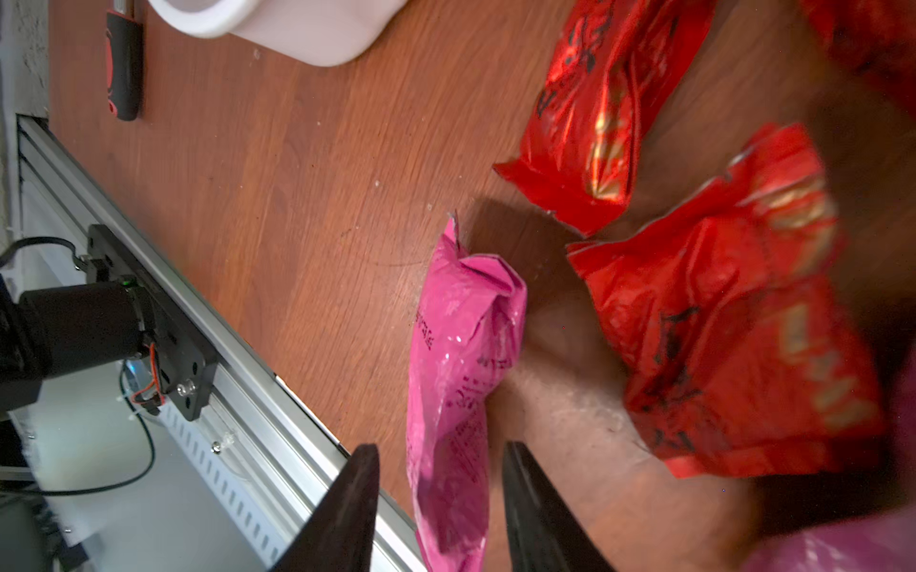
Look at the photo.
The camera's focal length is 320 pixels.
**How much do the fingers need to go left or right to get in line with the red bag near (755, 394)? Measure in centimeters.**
8.1 cm right

